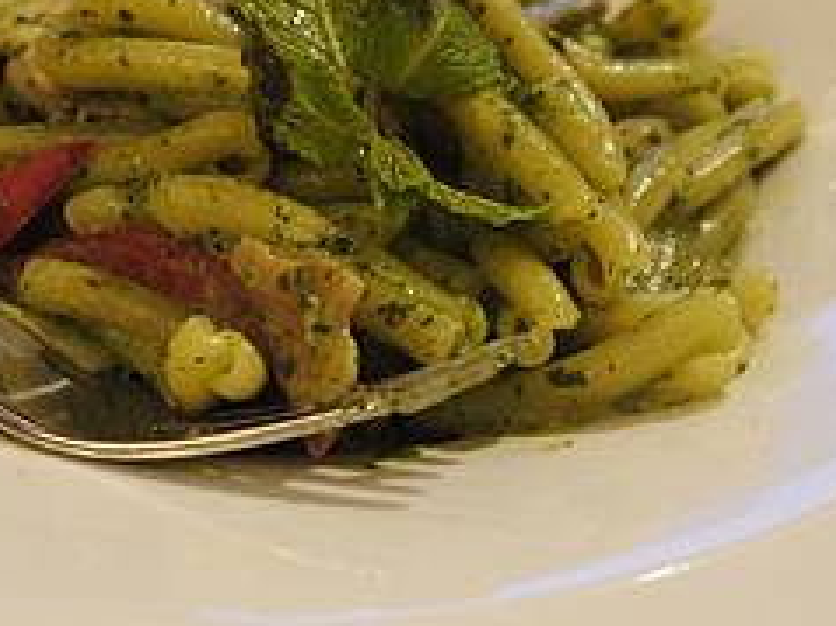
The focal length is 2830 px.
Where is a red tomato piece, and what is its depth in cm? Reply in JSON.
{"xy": [162, 267], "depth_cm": 44.0}
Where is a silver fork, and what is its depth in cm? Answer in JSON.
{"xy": [8, 347], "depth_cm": 43.2}
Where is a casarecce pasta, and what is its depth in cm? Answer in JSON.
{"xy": [309, 159], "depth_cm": 43.4}
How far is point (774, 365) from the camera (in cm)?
44.7
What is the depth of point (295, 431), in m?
0.418
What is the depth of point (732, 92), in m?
0.507
